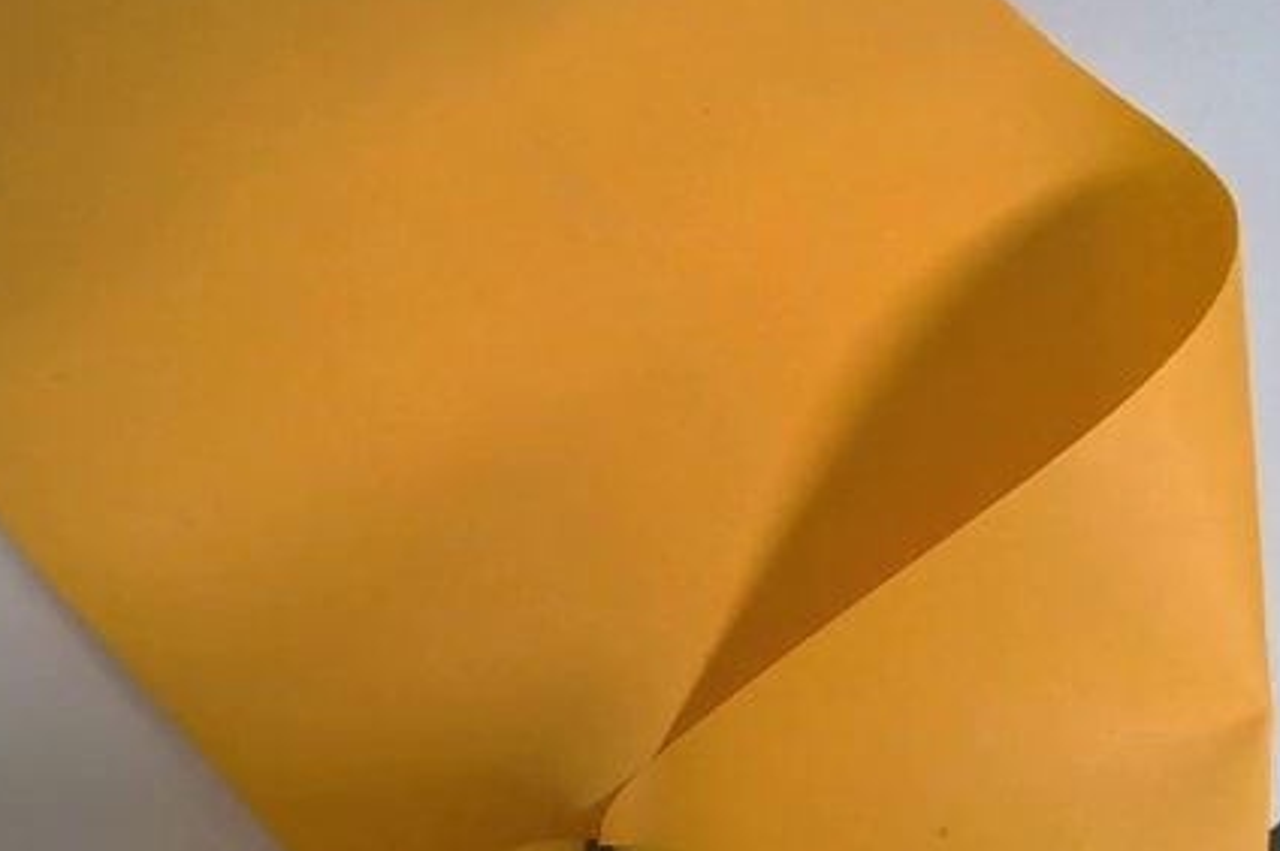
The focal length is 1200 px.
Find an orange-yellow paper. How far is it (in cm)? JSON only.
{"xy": [463, 224], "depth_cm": 9.8}
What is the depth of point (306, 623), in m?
0.093
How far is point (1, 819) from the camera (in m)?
0.088
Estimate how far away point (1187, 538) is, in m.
0.108
